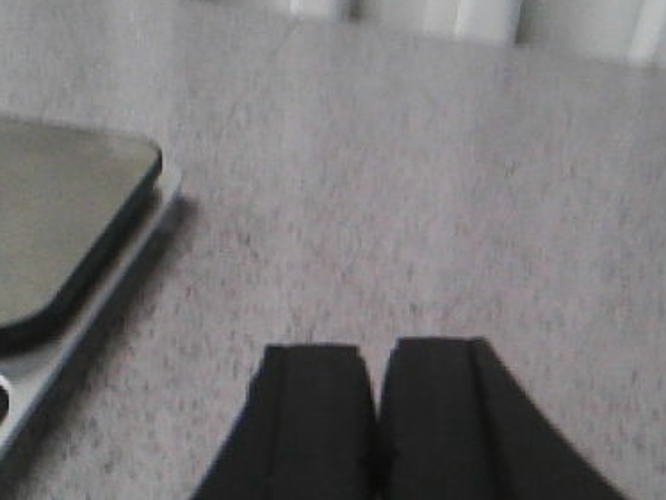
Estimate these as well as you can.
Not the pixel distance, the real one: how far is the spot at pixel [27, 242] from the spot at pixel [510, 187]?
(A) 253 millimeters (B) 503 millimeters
(A)

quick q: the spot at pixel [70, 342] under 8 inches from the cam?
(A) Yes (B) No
(B)

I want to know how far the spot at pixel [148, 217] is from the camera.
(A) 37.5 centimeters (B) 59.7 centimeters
(A)

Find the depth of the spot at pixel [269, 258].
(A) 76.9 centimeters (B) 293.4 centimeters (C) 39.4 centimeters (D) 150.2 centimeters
(C)

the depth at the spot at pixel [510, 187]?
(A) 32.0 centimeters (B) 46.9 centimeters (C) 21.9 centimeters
(B)

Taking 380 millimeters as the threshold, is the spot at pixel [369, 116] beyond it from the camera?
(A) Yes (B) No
(A)

